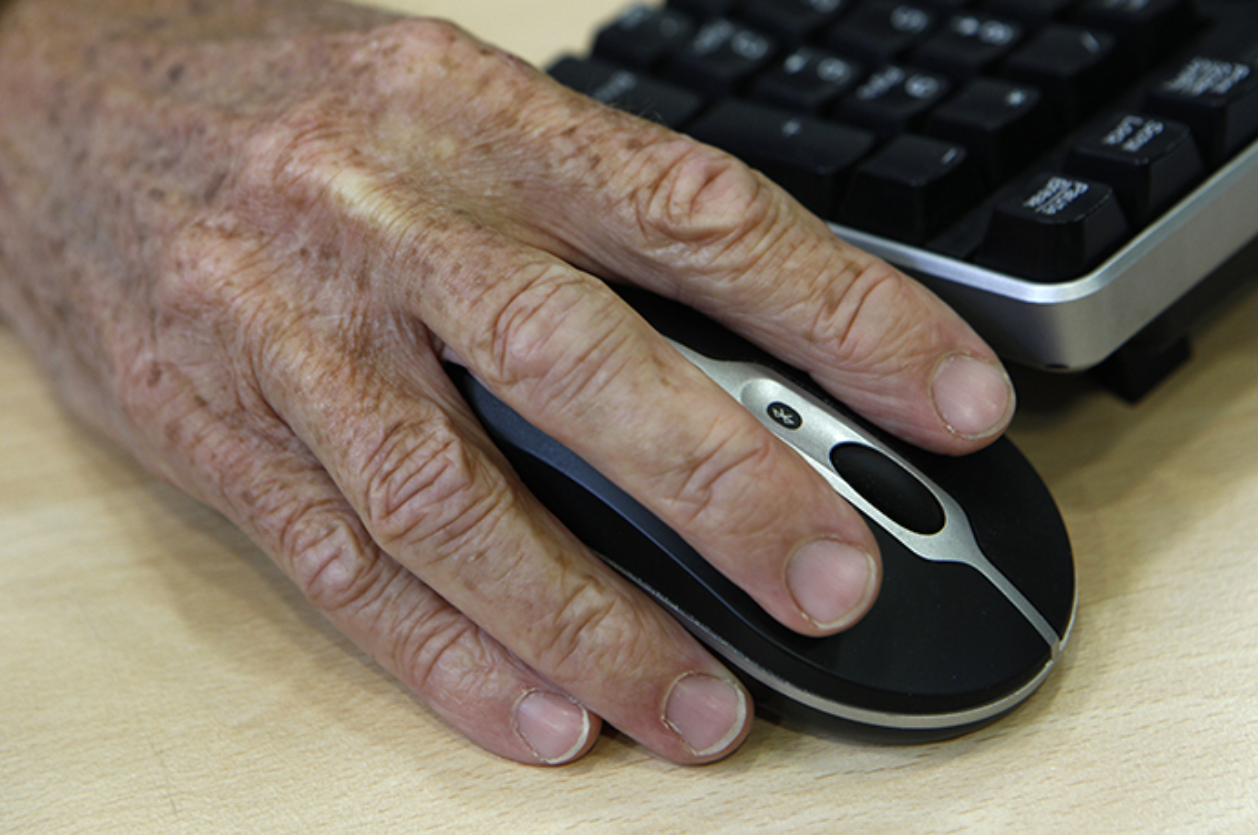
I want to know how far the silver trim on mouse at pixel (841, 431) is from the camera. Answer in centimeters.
25.1 cm.
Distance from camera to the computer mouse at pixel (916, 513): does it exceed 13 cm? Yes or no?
Yes.
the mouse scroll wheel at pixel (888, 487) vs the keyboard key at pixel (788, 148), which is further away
The keyboard key is deeper.
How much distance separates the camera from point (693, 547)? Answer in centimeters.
23.7 cm.
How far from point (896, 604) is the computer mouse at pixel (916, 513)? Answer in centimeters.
Roughly 1.6 cm in a straight line.
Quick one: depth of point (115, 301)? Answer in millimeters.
It's roughly 304 mm from the lens.
